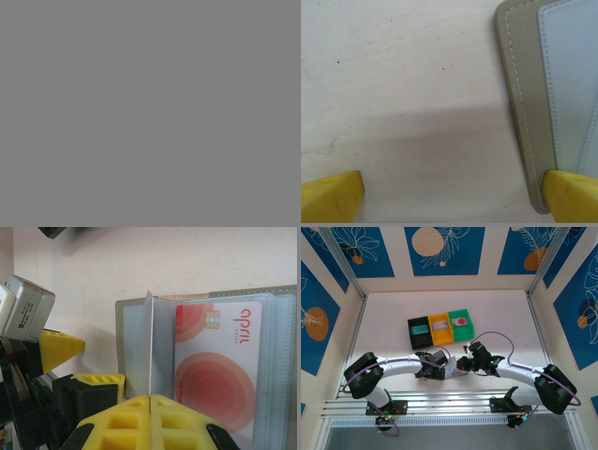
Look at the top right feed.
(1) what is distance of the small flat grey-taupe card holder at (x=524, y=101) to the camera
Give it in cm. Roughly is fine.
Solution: about 8 centimeters
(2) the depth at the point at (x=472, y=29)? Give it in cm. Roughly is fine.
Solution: about 7 centimeters
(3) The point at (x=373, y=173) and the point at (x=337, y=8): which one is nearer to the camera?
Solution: the point at (x=337, y=8)
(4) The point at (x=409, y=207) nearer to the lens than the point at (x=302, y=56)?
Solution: nope
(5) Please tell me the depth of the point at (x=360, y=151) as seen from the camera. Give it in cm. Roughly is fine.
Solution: about 9 centimeters
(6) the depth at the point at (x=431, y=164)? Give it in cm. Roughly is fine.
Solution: about 9 centimeters
